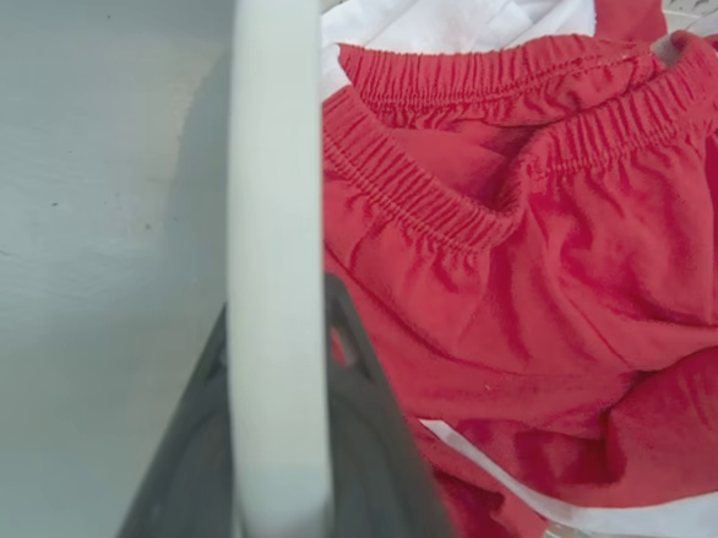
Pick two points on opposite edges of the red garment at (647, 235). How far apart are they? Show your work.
Real span ≈ 17.2 cm
Edge pixels: (609, 6), (691, 495)
Span in the image = √((691 − 609)² + (495 − 6)²) = 496 px
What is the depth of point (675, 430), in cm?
20.8
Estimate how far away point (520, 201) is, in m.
0.171
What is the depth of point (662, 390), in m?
0.207
